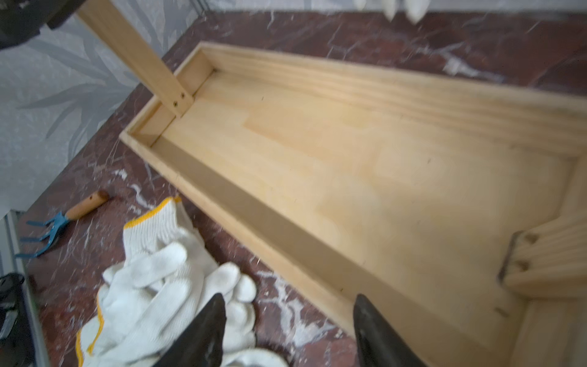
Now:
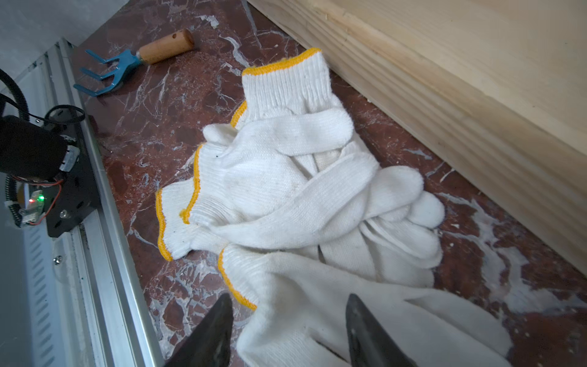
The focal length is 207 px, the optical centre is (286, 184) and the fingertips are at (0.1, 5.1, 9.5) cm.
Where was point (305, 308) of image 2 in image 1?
out of view
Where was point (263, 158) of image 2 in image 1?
[124, 296]
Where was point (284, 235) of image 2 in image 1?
[139, 347]
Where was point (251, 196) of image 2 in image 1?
[122, 323]
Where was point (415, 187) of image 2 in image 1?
[233, 277]
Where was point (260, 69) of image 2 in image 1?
[135, 222]
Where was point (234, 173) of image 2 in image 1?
[111, 310]
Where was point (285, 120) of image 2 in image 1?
[140, 262]
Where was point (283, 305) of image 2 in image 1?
out of view
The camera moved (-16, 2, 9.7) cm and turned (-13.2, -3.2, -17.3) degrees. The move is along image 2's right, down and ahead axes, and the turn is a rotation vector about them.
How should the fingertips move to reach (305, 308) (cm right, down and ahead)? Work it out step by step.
Same point in image 1: out of view, so can't triangulate
Depth by eye ≈ 13.3 cm
Right of the camera ≈ 1.2 cm
Down from the camera ≈ 7.4 cm
Offset = (right, down, depth) - fingertips = (1.2, 7.4, 13.3) - (0.1, 5.1, 9.5) = (1.1, 2.3, 3.8) cm
Between the fingers? no
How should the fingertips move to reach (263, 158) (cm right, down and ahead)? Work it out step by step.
Same point in image 1: (124, 296)
Lens distortion: small
Without the rotation = (124, 296) rotated by (13.2, 3.2, 17.3) degrees = (135, 193)
Disparity in x = 135 - 263 = -128 px
Pixels from centre = 135 - 286 = -151 px
Depth = (focal length * move right - pixels from centre * move ahead) / disparity = (207 * (-16) - (-151) * 9.7) / (-128) = (-3312 - (-1464.7)) / (-128) = -1847.3 / (-128) = 14.4 cm
Right of the camera = (x - centre x) * depth / focal length = (263 - 286) * 14.4 / 207 = -1.6 cm
Down from the camera = (y - centre y) * depth / focal length = (158 - 184) * 14.4 / 207 = -1.8 cm
Offset = (right, down, depth) - fingertips = (-1.6, -1.8, 14.4) - (0.1, 5.1, 9.5) = (-1.7, -6.9, 4.9) cm
Between the fingers? no
